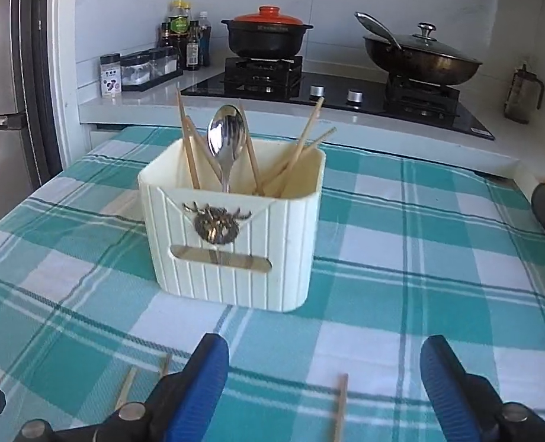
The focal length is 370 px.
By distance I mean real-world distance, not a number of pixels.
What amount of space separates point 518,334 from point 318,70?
3.520 ft

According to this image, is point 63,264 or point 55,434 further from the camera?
point 63,264

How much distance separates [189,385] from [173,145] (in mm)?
323

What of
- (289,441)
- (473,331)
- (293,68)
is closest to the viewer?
(289,441)

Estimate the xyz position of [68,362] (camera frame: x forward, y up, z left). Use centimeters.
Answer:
(28.0, -12.5, 19.3)

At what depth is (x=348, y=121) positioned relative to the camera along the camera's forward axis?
0.695 m

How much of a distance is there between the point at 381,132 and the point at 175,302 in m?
0.512

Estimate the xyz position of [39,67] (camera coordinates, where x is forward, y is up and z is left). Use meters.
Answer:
(0.682, 0.366, 0.567)

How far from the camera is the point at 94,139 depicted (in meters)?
0.860

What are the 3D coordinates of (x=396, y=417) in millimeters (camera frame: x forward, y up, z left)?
(247, -157, -95)

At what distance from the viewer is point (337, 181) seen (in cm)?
59.2

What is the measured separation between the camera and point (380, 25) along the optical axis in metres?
0.620

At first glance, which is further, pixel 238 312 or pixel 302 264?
pixel 238 312

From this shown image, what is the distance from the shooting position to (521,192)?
1.999ft

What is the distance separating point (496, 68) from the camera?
3.262 feet

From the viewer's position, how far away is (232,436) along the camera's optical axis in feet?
0.775

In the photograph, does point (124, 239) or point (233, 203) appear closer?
point (233, 203)

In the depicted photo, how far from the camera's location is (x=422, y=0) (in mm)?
961

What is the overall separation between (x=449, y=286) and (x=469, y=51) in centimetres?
100.7

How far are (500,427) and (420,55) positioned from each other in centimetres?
84.1

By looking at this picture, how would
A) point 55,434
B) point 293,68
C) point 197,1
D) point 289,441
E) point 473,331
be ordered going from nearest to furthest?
point 55,434, point 289,441, point 473,331, point 293,68, point 197,1

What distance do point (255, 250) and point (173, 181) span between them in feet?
0.402

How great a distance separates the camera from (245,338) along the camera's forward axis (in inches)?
12.58
